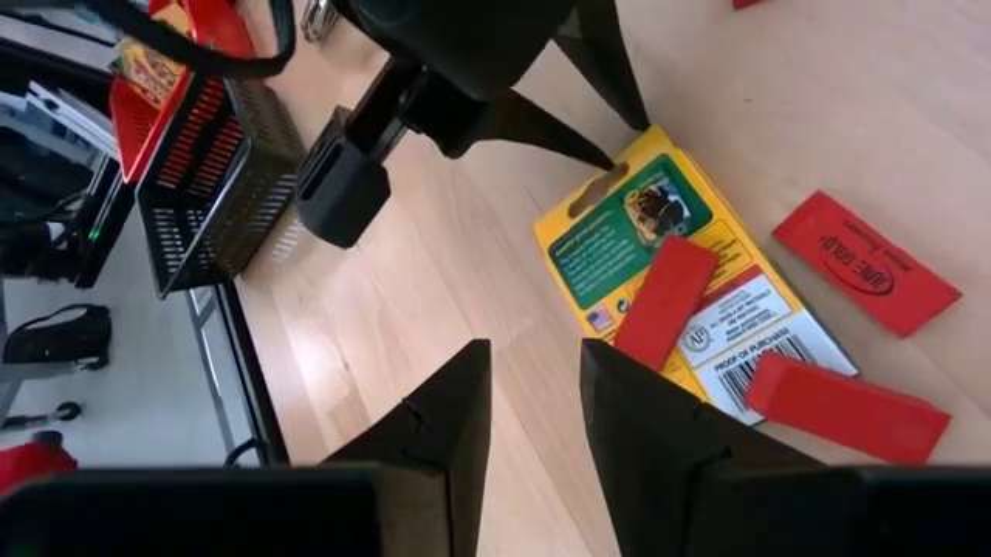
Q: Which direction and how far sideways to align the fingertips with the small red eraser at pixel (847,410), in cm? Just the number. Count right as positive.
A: 9.4
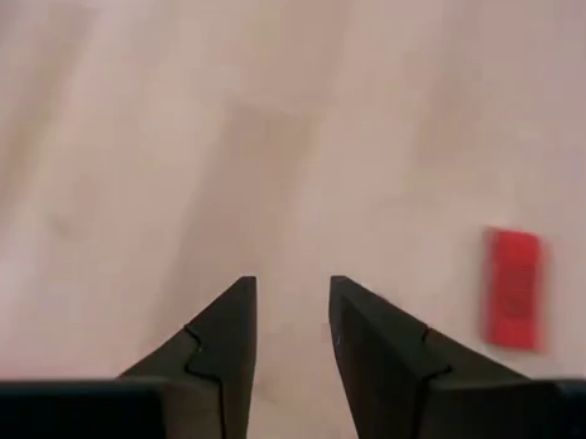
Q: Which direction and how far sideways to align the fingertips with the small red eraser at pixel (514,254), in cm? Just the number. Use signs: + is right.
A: 9.7
